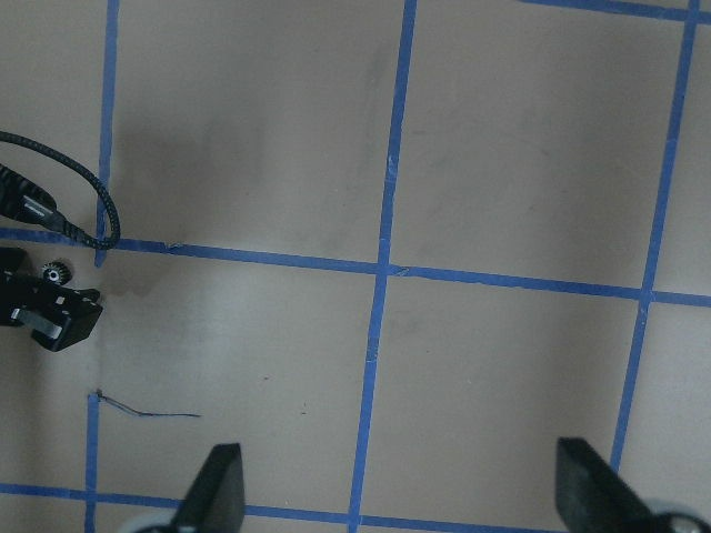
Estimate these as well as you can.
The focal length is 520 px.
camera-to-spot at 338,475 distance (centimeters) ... 48.1
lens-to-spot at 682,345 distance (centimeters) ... 46.9
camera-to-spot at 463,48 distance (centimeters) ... 43.1
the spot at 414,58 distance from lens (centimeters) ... 43.1
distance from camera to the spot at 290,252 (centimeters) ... 45.2
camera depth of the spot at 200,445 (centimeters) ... 47.5
